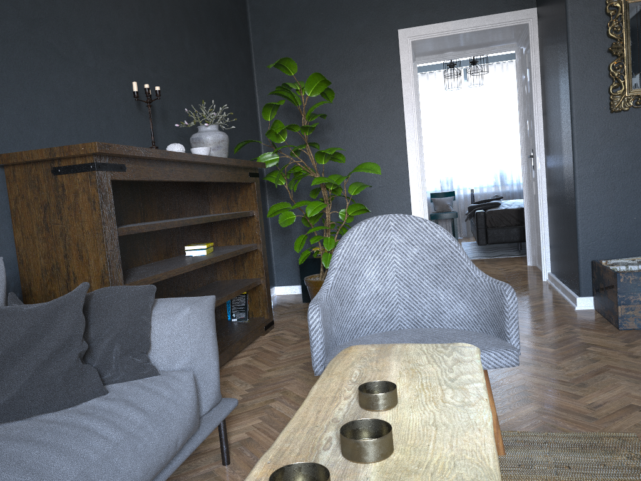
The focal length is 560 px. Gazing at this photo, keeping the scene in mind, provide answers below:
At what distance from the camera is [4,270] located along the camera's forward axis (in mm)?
1758

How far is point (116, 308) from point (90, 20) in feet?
6.03

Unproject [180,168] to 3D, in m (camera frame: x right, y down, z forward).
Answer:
(-0.69, -0.40, 2.74)

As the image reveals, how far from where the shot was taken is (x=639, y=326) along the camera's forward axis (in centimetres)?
309

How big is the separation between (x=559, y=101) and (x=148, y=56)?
9.15 ft

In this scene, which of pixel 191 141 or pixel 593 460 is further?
pixel 191 141

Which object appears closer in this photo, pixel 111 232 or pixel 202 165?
pixel 111 232

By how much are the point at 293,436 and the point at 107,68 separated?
105 inches

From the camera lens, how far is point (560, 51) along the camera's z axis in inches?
148

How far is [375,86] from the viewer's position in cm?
495

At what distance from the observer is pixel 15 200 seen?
218 centimetres

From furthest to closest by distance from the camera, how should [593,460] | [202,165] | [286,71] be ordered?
[286,71] → [202,165] → [593,460]

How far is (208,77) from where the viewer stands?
13.7 feet

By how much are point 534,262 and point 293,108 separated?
2869 millimetres

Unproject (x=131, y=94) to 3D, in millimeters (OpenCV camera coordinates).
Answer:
(-1067, -873, 3137)

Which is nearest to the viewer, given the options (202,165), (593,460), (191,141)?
(593,460)

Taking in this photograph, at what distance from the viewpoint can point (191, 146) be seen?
348 centimetres

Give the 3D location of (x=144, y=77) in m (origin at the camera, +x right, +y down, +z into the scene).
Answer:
(-1.04, -1.01, 3.28)

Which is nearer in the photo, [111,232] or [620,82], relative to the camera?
[111,232]

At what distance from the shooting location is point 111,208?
216 cm

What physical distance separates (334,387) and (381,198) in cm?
414

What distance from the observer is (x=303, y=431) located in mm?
836

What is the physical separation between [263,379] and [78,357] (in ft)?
4.76
